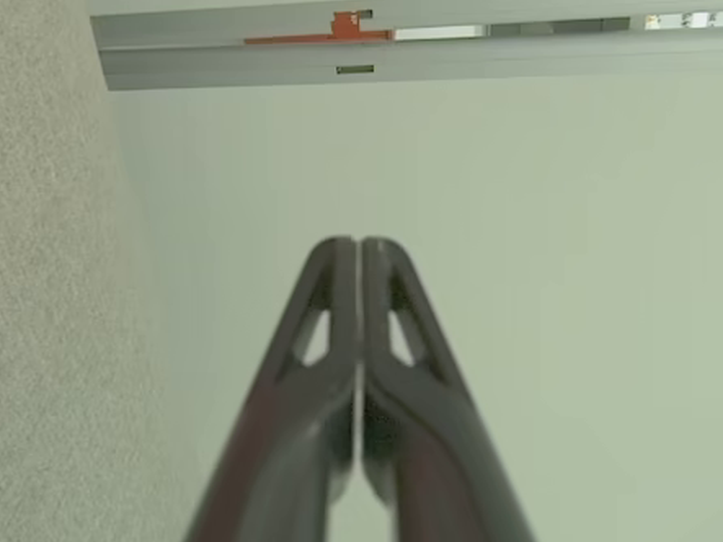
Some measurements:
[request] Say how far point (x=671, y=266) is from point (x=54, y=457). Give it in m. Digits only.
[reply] 0.697
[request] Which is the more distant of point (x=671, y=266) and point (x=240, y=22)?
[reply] point (x=671, y=266)
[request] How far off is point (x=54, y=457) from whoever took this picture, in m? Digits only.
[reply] 0.327
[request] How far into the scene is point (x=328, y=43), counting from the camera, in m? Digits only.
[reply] 0.712
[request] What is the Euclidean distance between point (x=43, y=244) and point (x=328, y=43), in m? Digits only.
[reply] 0.450
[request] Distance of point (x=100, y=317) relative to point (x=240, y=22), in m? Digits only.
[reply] 0.401
